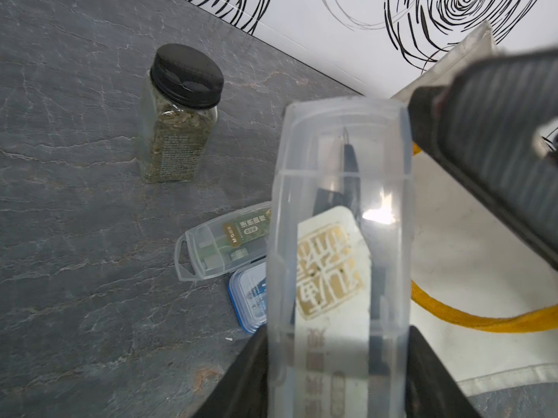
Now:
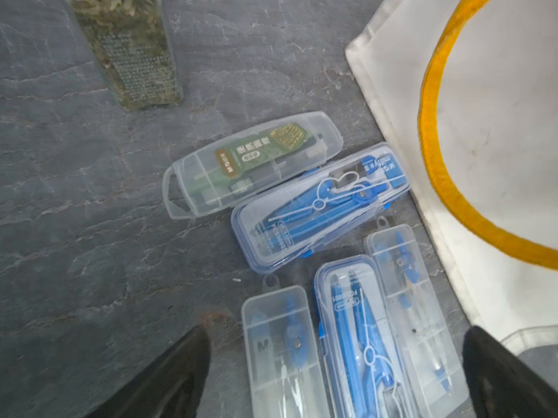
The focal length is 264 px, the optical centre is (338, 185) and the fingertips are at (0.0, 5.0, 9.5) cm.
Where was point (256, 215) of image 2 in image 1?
[253, 280]
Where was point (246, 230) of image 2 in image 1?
[242, 293]
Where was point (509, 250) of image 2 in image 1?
[439, 314]
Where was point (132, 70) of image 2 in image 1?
[173, 157]
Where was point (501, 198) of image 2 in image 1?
[430, 275]
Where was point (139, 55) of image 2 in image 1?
[185, 148]
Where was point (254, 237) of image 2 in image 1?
[250, 299]
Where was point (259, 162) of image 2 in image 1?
[257, 236]
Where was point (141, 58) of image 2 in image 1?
[185, 150]
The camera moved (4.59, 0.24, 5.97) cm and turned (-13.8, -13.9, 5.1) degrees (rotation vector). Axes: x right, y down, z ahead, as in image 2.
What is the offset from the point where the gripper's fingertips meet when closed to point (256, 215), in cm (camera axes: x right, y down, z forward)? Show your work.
Same point in image 1: (253, 280)
Lens distortion: small
Without the rotation = (253, 280) rotated by (13.8, 13.9, -5.1) degrees = (328, 214)
Shift in x = 328 - 256 = 72 px
Pixels from centre = 328 - 338 = -10 px
Depth = (focal length * move right - pixels from centre * move ahead) / shift = (264 * 4.59 - (-10) * 5.97) / 72 = (1211.76 - (-59.7)) / 72 = 1271.46 / 72 = 17.7 cm
Right of the camera = (x - centre x) * depth / focal length = (256 - 338) * 17.7 / 264 = -5.5 cm
Down from the camera = (y - centre y) * depth / focal length = (215 - 185) * 17.7 / 264 = 2.0 cm
From the fingertips = (right, down, depth) - fingertips = (-5.5, 2.0, 17.7) - (0.0, 5.0, 9.5) = (-5.5, -3.0, 8.2) cm
Would the fingertips close on that exact spot? no
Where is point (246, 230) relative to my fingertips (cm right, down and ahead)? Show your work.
Same point in image 1: (242, 293)
Lens distortion: small
Without the rotation = (242, 293) rotated by (13.8, 13.9, -5.1) degrees = (320, 225)
Shift in x = 320 - 246 = 74 px
Pixels from centre = 320 - 338 = -18 px
Depth = (focal length * move right - pixels from centre * move ahead) / shift = (264 * 4.59 - (-18) * 5.97) / 74 = (1211.76 - (-107.46)) / 74 = 1319.22 / 74 = 17.8 cm
Right of the camera = (x - centre x) * depth / focal length = (246 - 338) * 17.8 / 264 = -6.2 cm
Down from the camera = (y - centre y) * depth / focal length = (230 - 185) * 17.8 / 264 = 3.0 cm
From the fingertips = (right, down, depth) - fingertips = (-6.2, 3.0, 17.8) - (0.0, 5.0, 9.5) = (-6.2, -2.0, 8.3) cm
Would the fingertips close on that exact spot? no
